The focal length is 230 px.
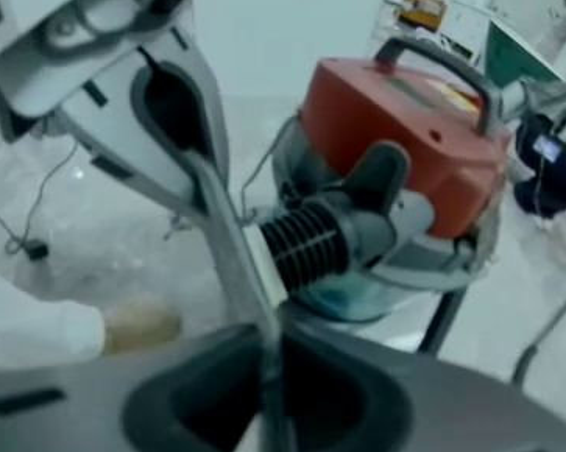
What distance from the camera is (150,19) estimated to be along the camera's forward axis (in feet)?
0.245

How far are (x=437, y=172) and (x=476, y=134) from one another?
68 millimetres

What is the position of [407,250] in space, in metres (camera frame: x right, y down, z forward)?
(0.104, 0.021, 0.183)

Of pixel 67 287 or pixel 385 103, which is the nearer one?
pixel 385 103

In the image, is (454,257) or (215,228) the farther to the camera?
(454,257)

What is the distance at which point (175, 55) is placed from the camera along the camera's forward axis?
0.334 feet

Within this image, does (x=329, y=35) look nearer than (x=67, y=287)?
No

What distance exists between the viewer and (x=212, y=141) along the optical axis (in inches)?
5.25

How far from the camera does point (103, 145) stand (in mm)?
79

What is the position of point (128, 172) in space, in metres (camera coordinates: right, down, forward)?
(-0.072, -0.024, 0.095)

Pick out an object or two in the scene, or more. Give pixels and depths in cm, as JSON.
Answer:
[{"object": "ribbed hose fitting", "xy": [304, 237], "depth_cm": 13.5}]

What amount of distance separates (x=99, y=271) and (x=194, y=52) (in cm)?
57.1

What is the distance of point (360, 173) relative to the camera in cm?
13.8

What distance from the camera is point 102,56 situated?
66 mm

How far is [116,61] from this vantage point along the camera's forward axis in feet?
0.242

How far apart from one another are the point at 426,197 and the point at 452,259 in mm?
76

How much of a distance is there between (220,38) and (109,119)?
93.0cm

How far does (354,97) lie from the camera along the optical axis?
5.95 inches
